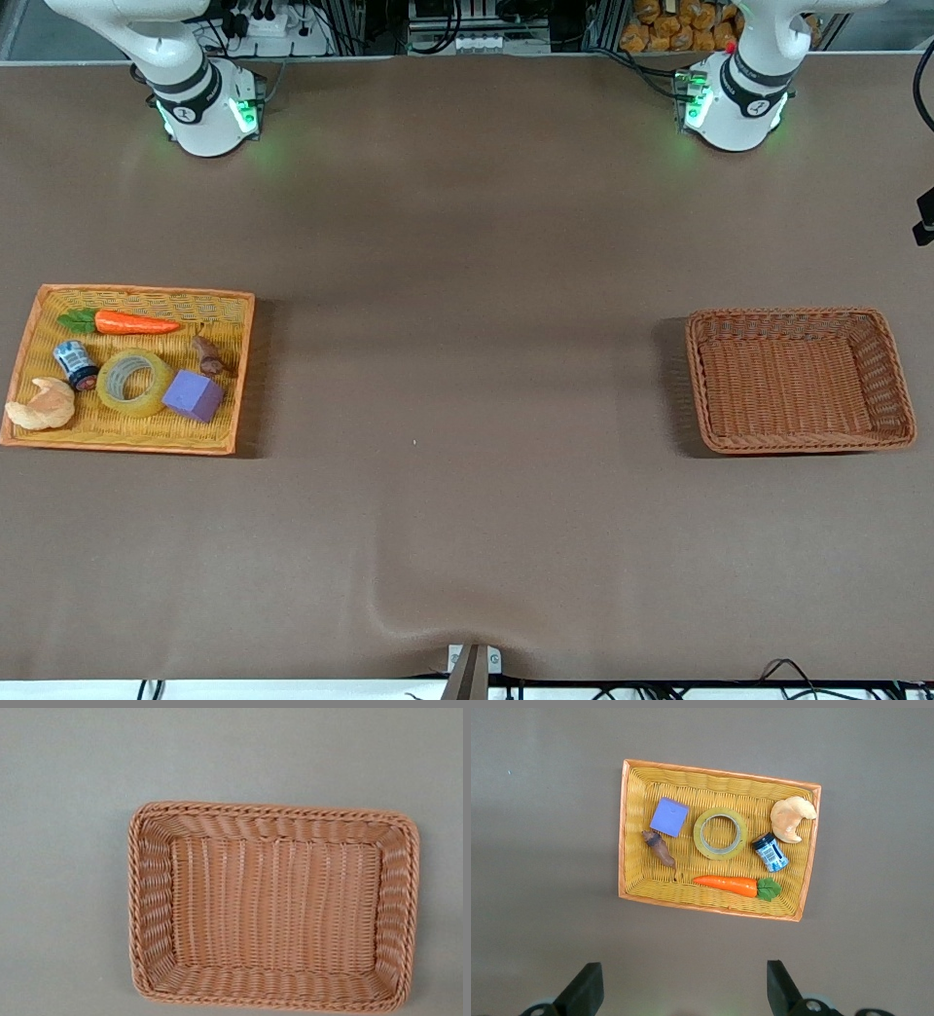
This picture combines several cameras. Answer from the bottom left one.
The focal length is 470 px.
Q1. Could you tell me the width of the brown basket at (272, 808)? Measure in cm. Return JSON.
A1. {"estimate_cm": 24.5}

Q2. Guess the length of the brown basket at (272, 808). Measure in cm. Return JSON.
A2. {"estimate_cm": 34.6}

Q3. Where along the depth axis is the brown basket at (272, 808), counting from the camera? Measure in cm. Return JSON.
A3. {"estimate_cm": 55.4}

